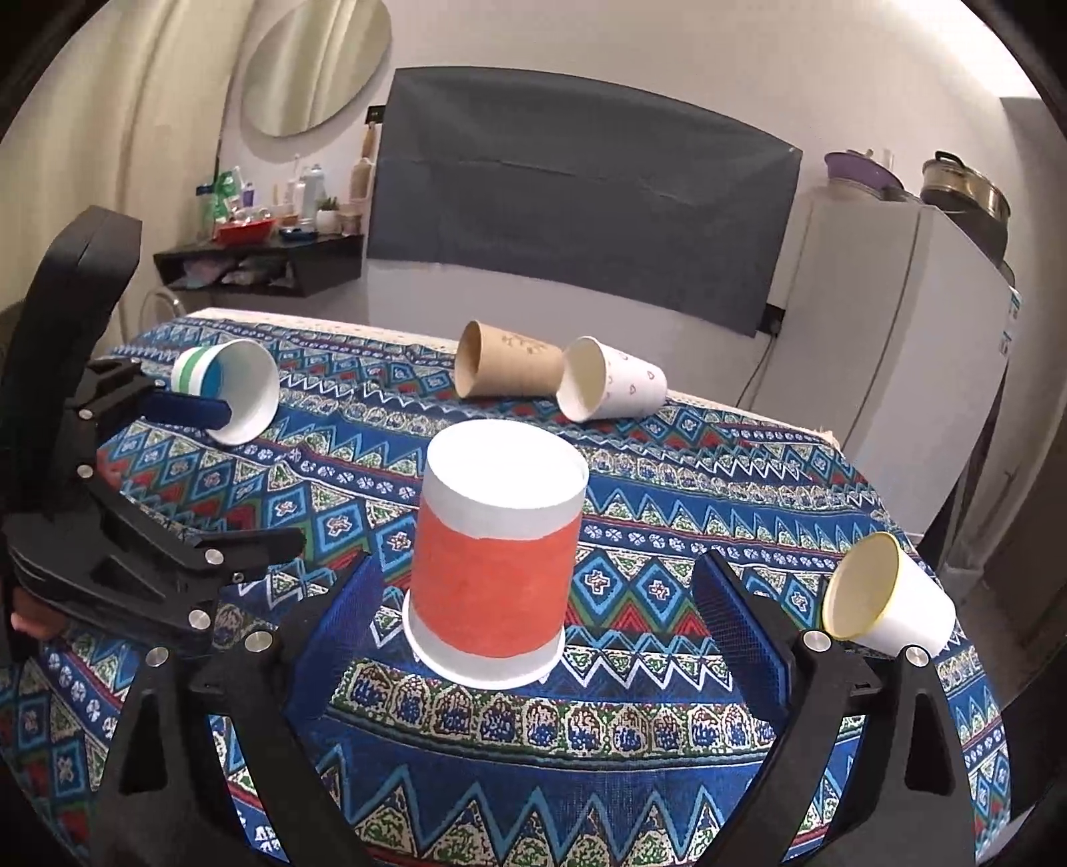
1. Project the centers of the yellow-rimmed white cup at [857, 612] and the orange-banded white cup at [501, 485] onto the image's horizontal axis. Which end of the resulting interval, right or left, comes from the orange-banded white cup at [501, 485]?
left
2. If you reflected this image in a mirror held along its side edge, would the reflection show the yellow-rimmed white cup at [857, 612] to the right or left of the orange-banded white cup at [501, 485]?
left
